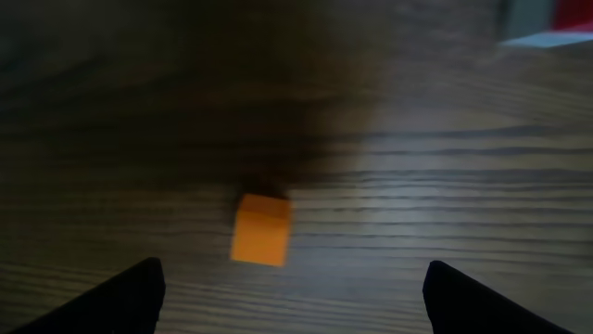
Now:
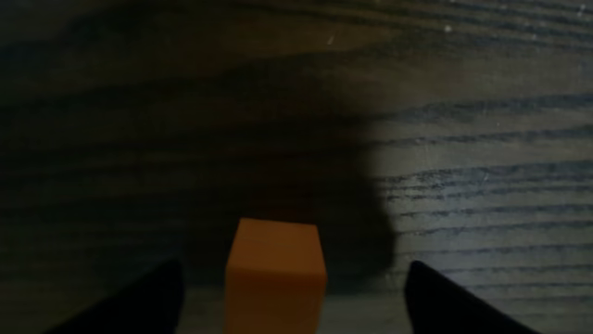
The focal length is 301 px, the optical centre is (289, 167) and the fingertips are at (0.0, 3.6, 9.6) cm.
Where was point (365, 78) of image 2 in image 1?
[319, 114]
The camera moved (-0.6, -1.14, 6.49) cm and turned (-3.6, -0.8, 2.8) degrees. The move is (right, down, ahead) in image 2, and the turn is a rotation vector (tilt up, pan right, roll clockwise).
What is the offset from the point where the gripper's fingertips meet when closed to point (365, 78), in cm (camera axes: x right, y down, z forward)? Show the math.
Same point in image 1: (319, 114)
Lens distortion: small
Corrected for the turn = (319, 114) rotated by (3.6, 0.8, -2.8) degrees = (321, 93)
Disparity in x = 321 − 365 = -44 px
Pixels from centre = 321 − 289 = 32 px
Depth = (focal length × move right − pixels from centre × move ahead) / disparity = (301 × (-0.6) − 32 × 6.49) / (-44) = (-180.6 − 207.68) / (-44) = -388.28 / (-44) = 8.8 cm
Right of the camera = (x − centre x) × depth / focal length = (365 − 289) × 8.8 / 301 = 2.2 cm
Down from the camera = (y − centre y) × depth / focal length = (78 − 167) × 8.8 / 301 = -2.6 cm
Offset = (right, down, depth) − fingertips = (2.2, -2.6, 8.8) − (0.0, 3.6, 9.6) = (2.2, -6.2, -0.8) cm
Between the fingers? no
